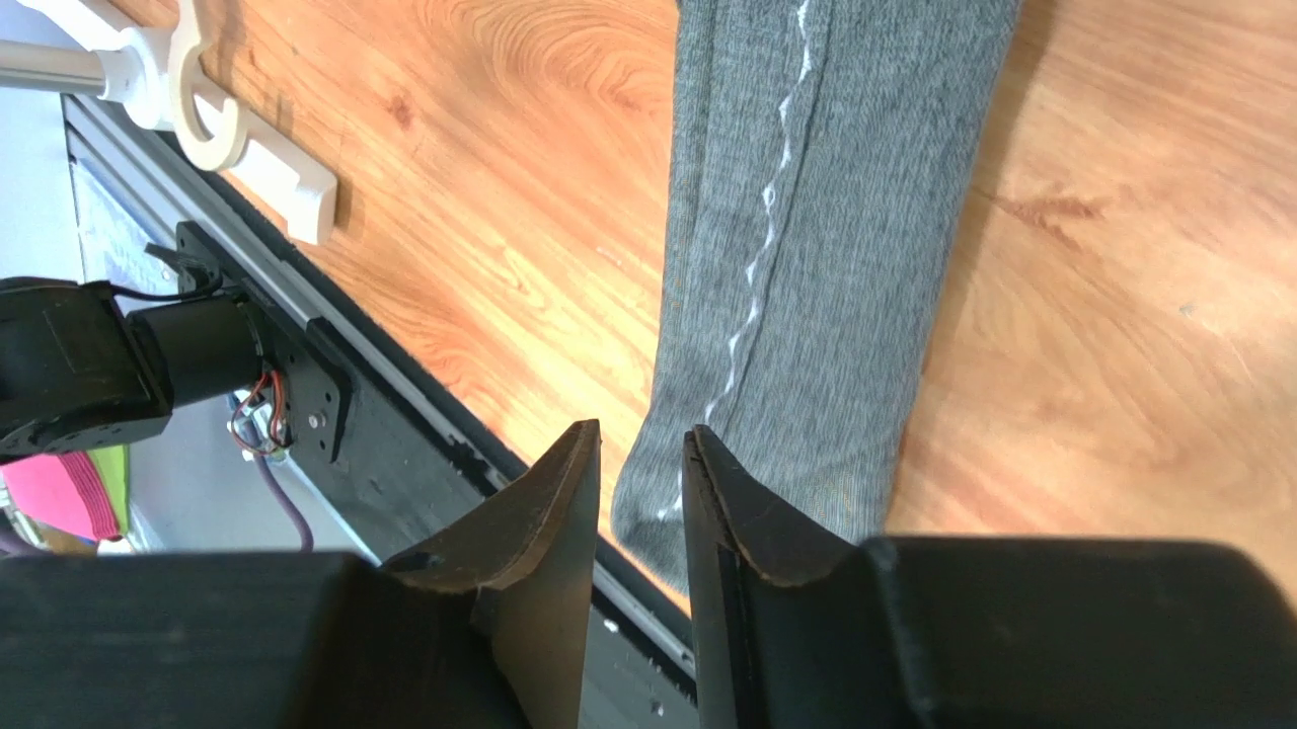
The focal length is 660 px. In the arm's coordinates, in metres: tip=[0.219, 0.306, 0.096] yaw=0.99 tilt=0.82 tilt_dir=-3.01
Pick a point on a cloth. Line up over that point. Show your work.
Cloth: at (835, 89)
Going straight down, the gripper lands at: (767, 364)
Error right in the picture ≈ 0.017 m
Error up in the picture ≈ 0.077 m
Picture right, in the arm's axes = (cos(yaw), sin(yaw)) = (cos(0.99), sin(0.99)) = (0.549, 0.836)
Picture up, in the arm's axes = (-sin(yaw), cos(yaw)) = (-0.836, 0.549)
Move = error right × picture right + error up × picture up = 0.017 × (0.549, 0.836) + 0.077 × (-0.836, 0.549) = (-0.055, 0.056) m
New position = tip + move = (0.219, 0.306) + (-0.055, 0.056) = (0.164, 0.362) m
Distance to move = √((-0.055)² + 0.056²) = 0.078 m
Lined up already (within 0.02 m)? 0.078 ≥ 0.02, so no
